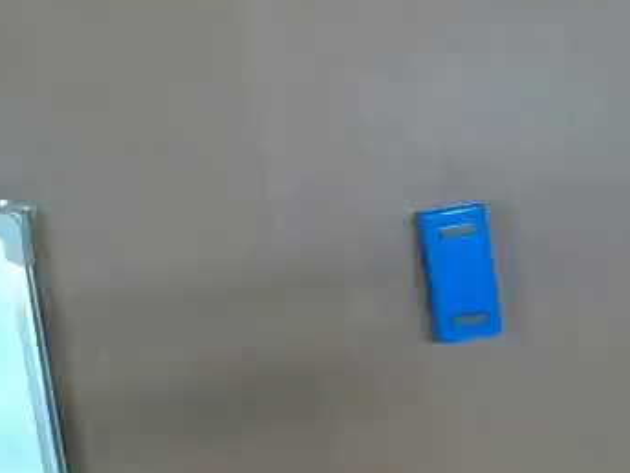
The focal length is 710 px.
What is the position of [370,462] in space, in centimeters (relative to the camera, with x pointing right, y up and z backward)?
(4.9, -19.7, -60.9)

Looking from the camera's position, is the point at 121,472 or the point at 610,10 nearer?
the point at 610,10

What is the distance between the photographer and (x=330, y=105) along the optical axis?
590 mm

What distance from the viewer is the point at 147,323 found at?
616 millimetres

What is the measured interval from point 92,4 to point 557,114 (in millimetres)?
391

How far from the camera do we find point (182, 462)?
62.3 centimetres

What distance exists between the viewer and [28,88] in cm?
60.9

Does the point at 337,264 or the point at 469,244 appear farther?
the point at 337,264

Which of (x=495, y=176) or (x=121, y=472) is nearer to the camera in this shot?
(x=495, y=176)

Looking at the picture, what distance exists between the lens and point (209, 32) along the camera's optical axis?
0.593 meters

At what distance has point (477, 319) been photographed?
1.859ft

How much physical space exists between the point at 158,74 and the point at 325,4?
0.486 feet

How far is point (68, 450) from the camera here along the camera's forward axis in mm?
629

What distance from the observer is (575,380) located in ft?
1.933

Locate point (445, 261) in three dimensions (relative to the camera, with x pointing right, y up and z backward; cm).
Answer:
(10.5, -2.0, -56.1)

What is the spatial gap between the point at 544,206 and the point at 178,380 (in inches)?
13.58

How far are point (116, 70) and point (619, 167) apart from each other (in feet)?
1.392

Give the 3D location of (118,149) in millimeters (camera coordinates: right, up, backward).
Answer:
(-162, 72, -607)

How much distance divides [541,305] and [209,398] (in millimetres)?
295

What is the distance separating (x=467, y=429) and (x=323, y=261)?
7.58 inches

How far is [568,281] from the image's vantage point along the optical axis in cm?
58.4
